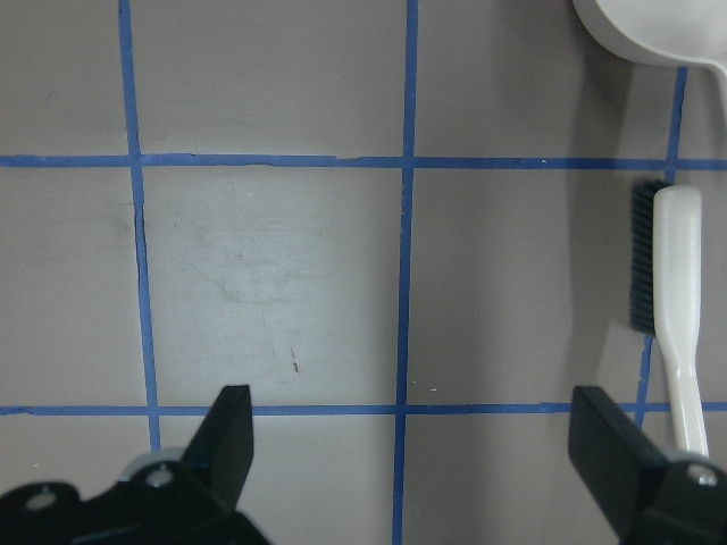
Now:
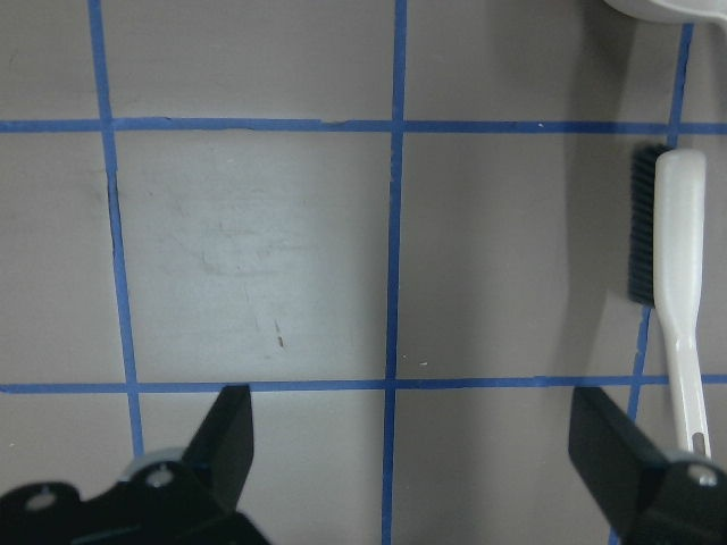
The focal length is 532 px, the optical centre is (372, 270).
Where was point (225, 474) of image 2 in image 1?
on the gripper
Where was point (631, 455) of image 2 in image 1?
on the gripper
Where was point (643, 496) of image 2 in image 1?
on the gripper
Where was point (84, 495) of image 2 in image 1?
on the gripper
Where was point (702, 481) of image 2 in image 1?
on the gripper
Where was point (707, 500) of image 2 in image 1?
on the gripper
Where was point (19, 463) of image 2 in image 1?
hidden
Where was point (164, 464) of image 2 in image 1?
on the gripper
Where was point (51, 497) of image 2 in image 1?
on the gripper
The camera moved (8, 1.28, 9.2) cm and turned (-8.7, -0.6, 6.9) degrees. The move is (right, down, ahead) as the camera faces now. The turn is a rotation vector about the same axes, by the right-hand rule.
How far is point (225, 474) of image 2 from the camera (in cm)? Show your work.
Same point in image 1: it moves with the camera, so can't triangulate
Depth: about 11.8 cm
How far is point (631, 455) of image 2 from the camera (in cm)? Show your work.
Same point in image 1: it moves with the camera, so can't triangulate
Depth: about 10.9 cm
